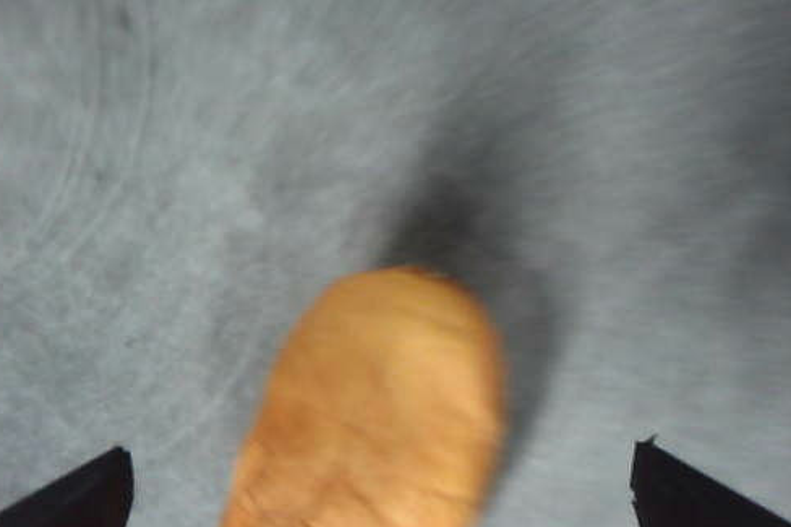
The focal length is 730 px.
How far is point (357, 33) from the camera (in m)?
0.173
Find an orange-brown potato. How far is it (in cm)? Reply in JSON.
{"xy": [371, 449], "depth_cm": 13.8}
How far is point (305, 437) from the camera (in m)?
0.141
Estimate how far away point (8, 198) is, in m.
0.196
